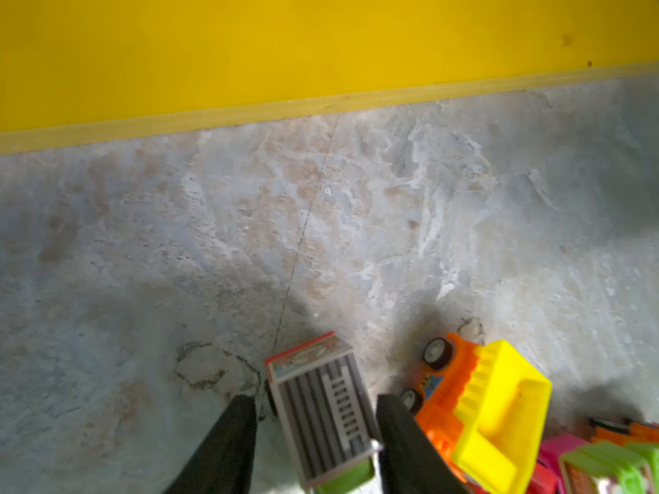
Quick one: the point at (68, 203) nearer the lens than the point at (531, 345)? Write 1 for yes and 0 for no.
1

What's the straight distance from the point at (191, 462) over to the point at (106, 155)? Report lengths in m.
0.107

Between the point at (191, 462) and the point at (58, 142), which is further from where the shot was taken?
point at (58, 142)

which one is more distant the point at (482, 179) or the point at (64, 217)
point at (482, 179)

